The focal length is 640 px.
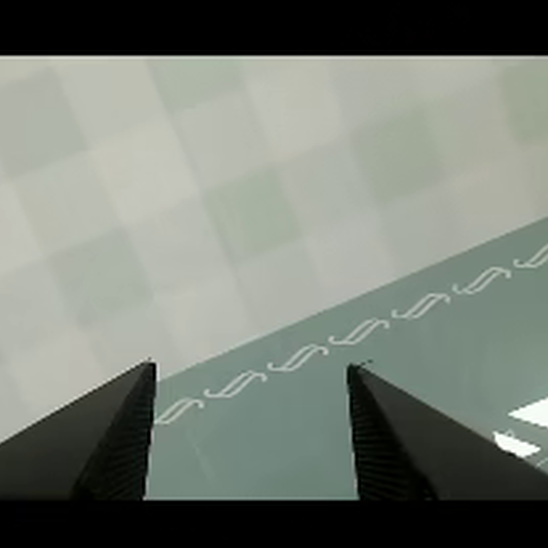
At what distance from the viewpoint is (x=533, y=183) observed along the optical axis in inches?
13.06

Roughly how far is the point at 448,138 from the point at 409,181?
2.9 centimetres

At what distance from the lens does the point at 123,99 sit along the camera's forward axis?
0.292 meters

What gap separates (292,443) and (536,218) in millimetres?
174

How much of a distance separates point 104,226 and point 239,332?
84mm

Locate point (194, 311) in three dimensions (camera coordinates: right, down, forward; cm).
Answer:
(-4.0, 1.8, 31.6)

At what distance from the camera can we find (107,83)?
0.290m

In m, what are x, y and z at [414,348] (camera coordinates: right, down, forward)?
(0.074, 0.039, 0.338)

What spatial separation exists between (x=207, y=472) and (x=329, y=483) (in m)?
0.067

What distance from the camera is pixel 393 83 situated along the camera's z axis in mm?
310

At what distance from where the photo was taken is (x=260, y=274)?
31.8 centimetres

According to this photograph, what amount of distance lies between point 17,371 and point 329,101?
0.200 metres

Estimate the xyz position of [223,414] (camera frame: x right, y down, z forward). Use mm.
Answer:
(-26, 73, 328)

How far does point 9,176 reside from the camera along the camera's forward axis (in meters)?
0.290

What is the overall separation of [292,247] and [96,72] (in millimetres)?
122

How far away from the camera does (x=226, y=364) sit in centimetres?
32.3

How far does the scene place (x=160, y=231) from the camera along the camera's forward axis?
1.004ft

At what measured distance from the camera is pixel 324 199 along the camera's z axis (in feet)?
1.036
